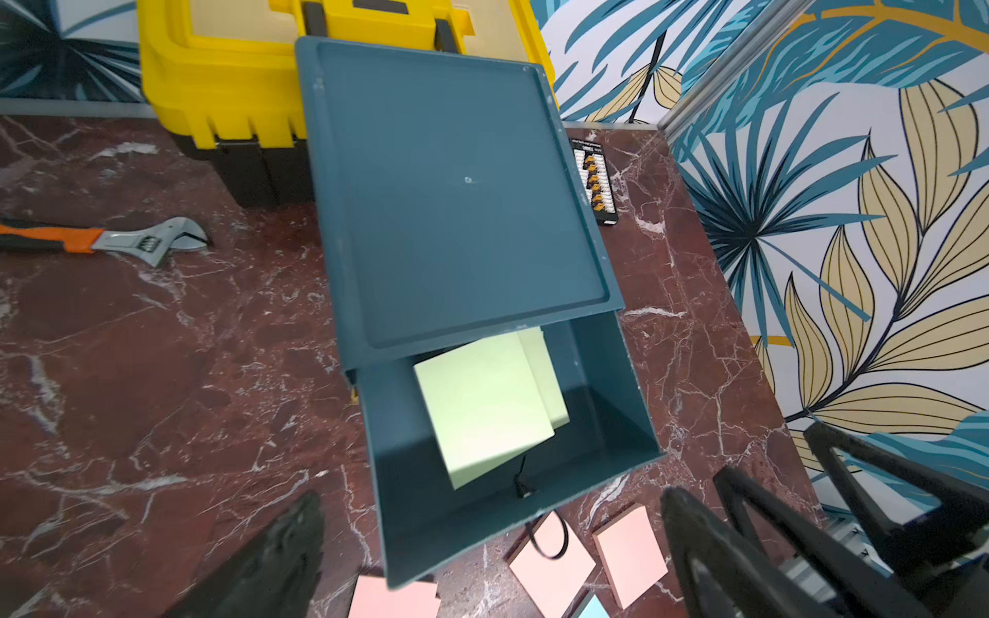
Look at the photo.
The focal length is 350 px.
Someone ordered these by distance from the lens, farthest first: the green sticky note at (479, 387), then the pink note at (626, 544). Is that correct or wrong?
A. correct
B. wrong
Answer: B
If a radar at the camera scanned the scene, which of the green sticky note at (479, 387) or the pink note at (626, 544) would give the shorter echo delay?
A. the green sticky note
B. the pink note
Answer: A
